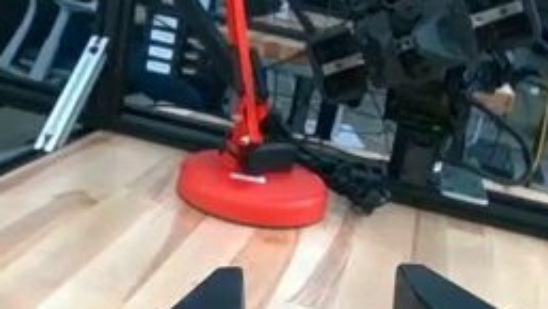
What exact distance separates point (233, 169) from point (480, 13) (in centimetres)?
26.4

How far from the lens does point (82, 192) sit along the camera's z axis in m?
0.62

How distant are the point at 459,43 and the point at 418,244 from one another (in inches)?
7.75

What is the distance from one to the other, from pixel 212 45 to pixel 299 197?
20.1cm

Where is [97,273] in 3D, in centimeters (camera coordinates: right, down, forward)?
(-12.6, 8.5, 48.9)

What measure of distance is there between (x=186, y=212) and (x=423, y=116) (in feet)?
0.92

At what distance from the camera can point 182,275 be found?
1.671 feet

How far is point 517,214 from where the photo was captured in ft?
2.44

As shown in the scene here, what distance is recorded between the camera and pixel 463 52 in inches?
22.32

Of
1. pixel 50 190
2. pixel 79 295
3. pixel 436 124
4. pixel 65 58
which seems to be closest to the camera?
pixel 79 295

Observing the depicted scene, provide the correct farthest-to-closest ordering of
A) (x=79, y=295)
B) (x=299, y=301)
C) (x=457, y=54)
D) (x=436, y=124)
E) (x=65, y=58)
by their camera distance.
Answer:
(x=65, y=58) → (x=436, y=124) → (x=457, y=54) → (x=299, y=301) → (x=79, y=295)

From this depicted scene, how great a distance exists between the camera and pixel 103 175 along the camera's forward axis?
669 mm

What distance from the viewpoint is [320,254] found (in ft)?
1.95

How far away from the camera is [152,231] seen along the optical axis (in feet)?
1.88

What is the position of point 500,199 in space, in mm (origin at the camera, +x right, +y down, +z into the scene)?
(253, 50, 777)

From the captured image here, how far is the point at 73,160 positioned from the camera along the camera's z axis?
27.57 inches

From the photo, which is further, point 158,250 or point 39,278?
point 158,250

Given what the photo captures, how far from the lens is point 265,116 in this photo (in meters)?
0.73

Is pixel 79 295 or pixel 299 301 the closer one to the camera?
pixel 79 295

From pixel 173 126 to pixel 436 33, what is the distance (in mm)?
364

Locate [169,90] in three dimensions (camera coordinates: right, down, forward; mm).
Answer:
(-132, -80, 877)

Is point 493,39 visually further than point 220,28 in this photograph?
No

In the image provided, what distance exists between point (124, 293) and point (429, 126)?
1.311 ft
